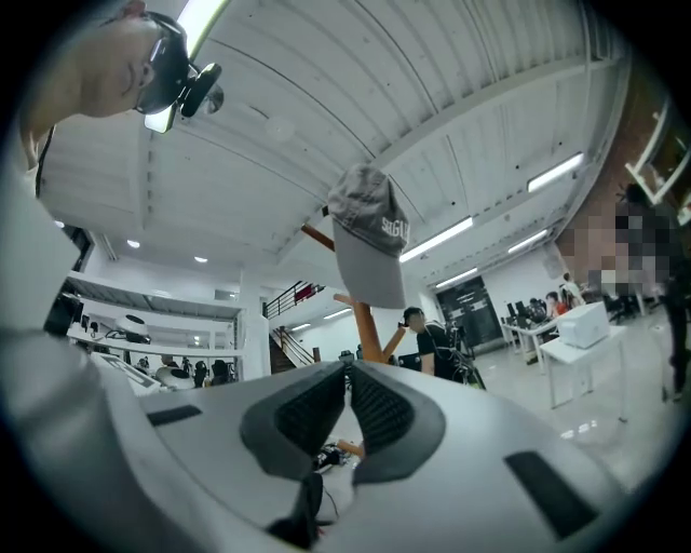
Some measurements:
[request] How far away does the cap at column 369, row 243 sit from the point where this was shot? Use m. Roughly is fine. Reply in plain English.
[reply] Its depth is about 0.2 m.
[request] how much further is pixel column 274, row 310 than pixel column 390, row 277 from the cam
Use m. Roughly is fine. Reply in plain English.
[reply] Close to 5.3 m.
[request] Tell which is farther away: pixel column 319, row 216 or pixel column 409, row 365. Reply in plain English.
[reply] Looks like pixel column 409, row 365.
[request] Quick one: pixel column 319, row 291 nearer the lens than pixel column 379, row 350? (Y/N)
[reply] N
[request] How far away from the viewer does pixel column 481, row 352 sit? Use m. Roughly is fine. Reply in plain English.
[reply] Maybe 3.6 m.
[request] Kindly provide the distance between pixel column 319, row 216 and the cap at column 369, row 243. Use m. Roughly is fine. Reply in plain English.
[reply] About 1.8 m.
[request] Roughly how far is pixel column 409, row 365 from pixel column 481, row 352 in the actual scene? Use m. Roughly is fine. Reply in plain English.
[reply] Around 2.2 m, point to point.
